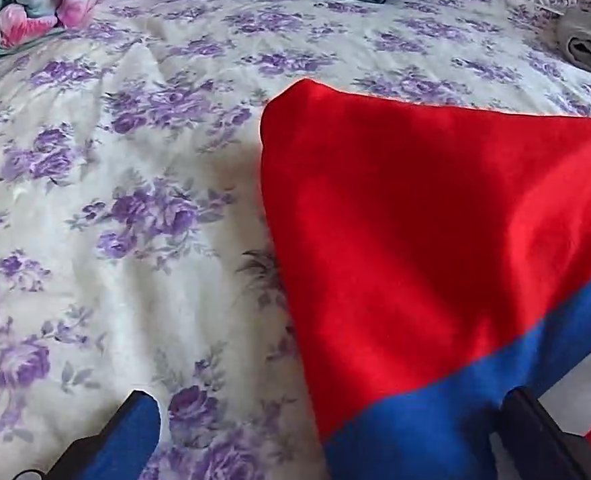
Between the spot at pixel (200, 358) and the spot at pixel (389, 86), which is nearer the lens? Answer in JSON.
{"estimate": "spot at pixel (200, 358)"}

Between the spot at pixel (93, 222) and the spot at pixel (48, 436), which is nearer the lens? Answer in JSON.
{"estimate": "spot at pixel (48, 436)"}

Between the spot at pixel (363, 90) and the spot at pixel (76, 289), which is nearer the lens? Answer in JSON.
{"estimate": "spot at pixel (76, 289)"}

Tell me the distance from the viewpoint to the spot at pixel (482, 8). Give it in mm. Answer in JSON.
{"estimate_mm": 464}

I need the actual distance from the spot at pixel (93, 222) to the spot at pixel (389, 86), not the on-screen one. Give it in mm. Answer in JSON.
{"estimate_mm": 200}

